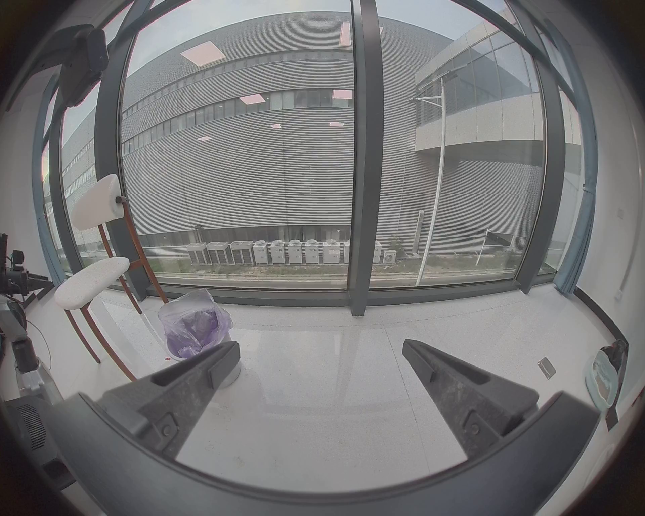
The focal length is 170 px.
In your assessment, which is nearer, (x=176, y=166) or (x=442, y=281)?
(x=176, y=166)

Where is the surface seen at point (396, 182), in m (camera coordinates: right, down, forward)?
(0.335, -0.340, 0.712)

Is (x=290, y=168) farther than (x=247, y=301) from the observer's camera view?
No

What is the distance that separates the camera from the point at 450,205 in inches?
29.57

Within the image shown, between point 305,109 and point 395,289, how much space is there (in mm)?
1004

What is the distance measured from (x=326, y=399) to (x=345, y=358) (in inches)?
7.64

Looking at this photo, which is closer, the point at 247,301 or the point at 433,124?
the point at 433,124

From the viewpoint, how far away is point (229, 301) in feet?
3.046

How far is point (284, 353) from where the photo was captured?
0.690 meters

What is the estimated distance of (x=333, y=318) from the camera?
0.878 metres

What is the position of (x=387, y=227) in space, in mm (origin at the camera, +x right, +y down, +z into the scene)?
(316, -147, 802)

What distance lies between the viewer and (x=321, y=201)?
0.752m

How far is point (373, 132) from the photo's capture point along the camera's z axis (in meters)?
0.496

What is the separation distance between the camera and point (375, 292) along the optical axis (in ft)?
3.076

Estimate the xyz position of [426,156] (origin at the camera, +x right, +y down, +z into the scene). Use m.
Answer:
(0.476, -0.463, 0.652)

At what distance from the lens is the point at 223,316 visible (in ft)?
1.778

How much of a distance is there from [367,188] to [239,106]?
65.3 cm

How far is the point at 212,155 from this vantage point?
2.118ft

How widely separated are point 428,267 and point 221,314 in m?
1.032

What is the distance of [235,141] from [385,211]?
0.747m

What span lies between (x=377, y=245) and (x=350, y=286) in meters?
0.251
